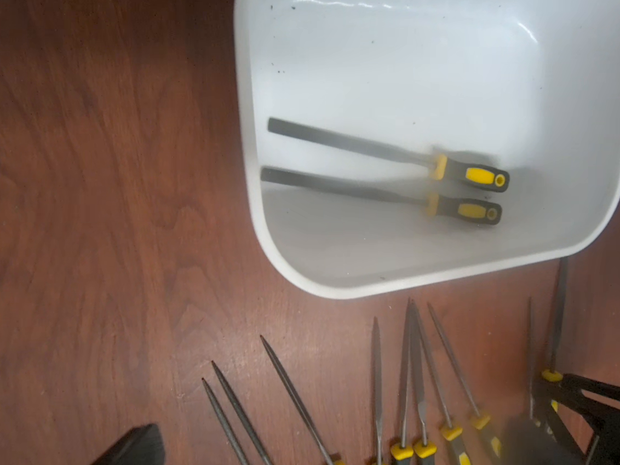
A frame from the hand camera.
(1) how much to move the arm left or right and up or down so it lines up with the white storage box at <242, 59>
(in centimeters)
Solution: 3.7 cm left, 7.7 cm up.
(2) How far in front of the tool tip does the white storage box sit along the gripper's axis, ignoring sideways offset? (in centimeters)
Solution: Around 9.9 cm.
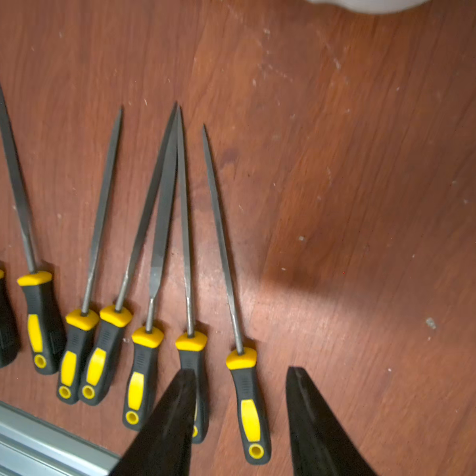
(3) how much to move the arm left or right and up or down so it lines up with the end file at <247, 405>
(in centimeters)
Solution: 0.0 cm left, 5.7 cm down.
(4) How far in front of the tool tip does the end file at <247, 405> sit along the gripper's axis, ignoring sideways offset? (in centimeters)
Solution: Around 3.0 cm.
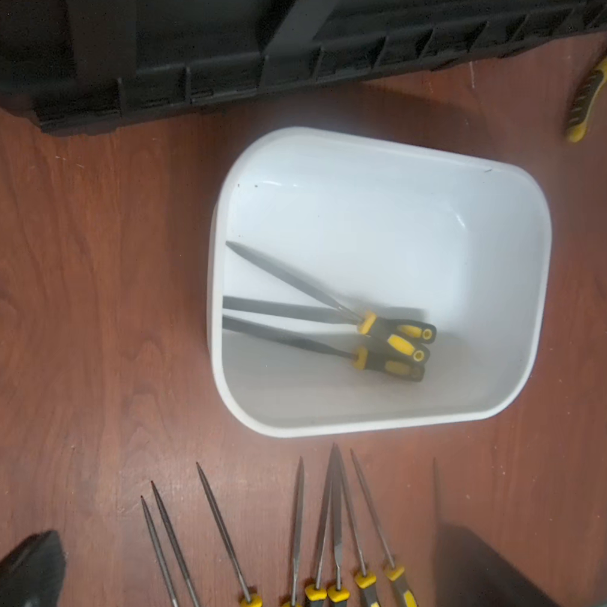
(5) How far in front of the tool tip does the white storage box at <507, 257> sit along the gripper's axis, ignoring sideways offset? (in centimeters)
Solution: Around 23.2 cm.
